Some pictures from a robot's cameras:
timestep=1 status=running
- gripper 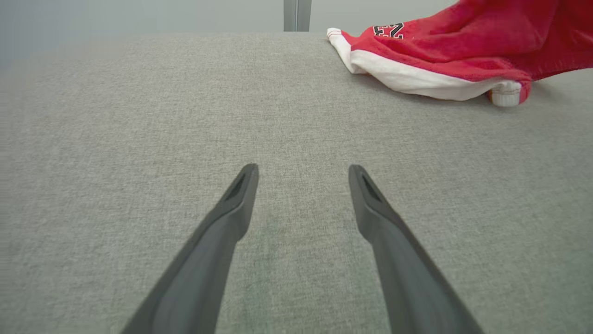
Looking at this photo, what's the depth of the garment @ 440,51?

Its depth is about 21.4 centimetres.

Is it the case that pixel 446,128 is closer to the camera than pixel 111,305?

no

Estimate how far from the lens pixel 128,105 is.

I'd estimate 19.4 centimetres.

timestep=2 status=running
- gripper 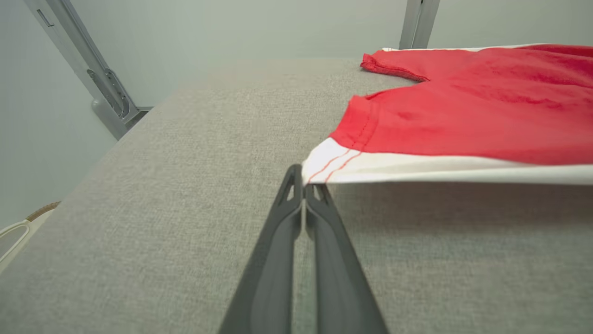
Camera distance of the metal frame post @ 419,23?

I'd say 55.8 centimetres.

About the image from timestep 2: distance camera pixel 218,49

Maybe 68.9 centimetres.

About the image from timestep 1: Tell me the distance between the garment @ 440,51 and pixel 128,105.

Straight line: 29.2 centimetres.

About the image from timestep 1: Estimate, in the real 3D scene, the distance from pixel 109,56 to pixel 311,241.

~32.0 centimetres

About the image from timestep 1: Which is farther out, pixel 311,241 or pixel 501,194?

Pixel 501,194 is deeper.

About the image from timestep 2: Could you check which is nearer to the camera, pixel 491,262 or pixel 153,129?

Pixel 491,262 is in front.

